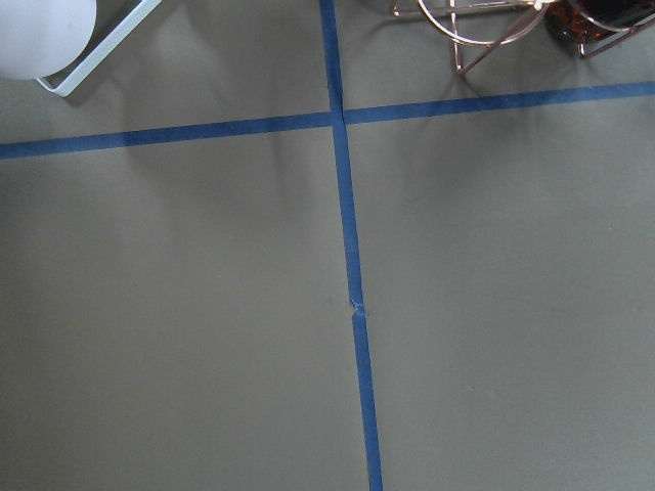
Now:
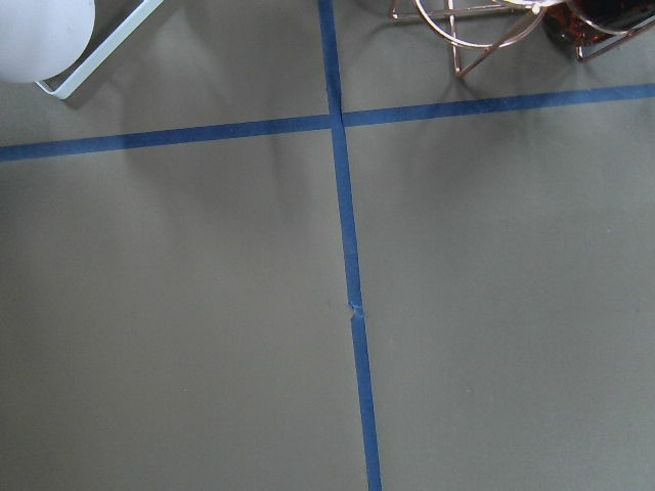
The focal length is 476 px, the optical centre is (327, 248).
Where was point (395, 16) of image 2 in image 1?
[396, 14]
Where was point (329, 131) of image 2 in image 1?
[330, 129]
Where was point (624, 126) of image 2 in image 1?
[626, 123]
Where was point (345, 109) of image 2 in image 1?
[346, 107]
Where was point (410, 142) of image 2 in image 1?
[412, 140]
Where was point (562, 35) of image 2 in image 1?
[564, 32]
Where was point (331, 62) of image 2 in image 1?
[332, 60]
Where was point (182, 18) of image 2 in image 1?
[183, 16]
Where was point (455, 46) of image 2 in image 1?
[457, 43]
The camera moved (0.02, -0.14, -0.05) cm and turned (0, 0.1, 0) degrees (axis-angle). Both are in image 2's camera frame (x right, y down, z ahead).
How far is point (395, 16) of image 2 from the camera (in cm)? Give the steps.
Match in image 1: (396, 14)
Lens distortion: small
With the camera's turn undone = (396, 14) rotated by (0, -0.1, 0) degrees = (395, 14)
Shift in y = 14 − 16 = -2 px, too small to triangulate
Depth ≈ 32.8 cm
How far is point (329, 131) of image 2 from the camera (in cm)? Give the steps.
Match in image 1: (330, 129)
Lens distortion: small
With the camera's turn undone = (330, 129) rotated by (0, -0.1, 0) degrees = (329, 129)
Shift in y = 129 − 131 = -2 px, too small to triangulate
Depth ≈ 33.1 cm
